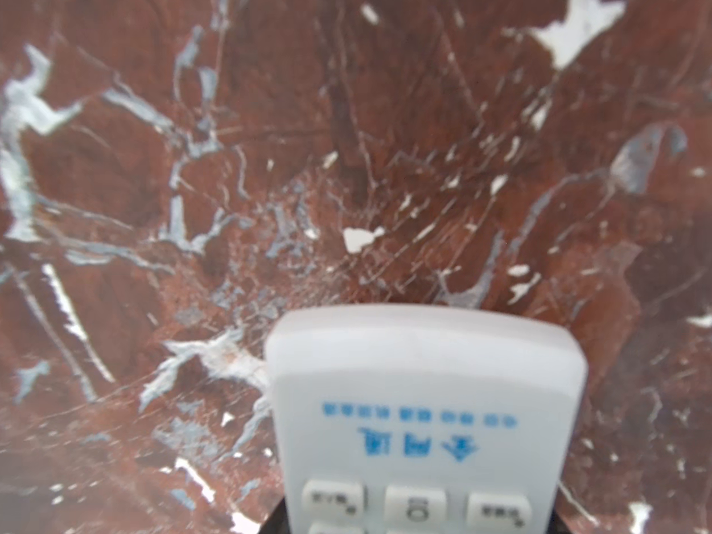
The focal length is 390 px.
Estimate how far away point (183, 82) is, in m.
0.07
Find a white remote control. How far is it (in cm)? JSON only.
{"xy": [427, 401], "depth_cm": 5.6}
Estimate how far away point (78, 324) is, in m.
0.10
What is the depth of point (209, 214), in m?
0.08
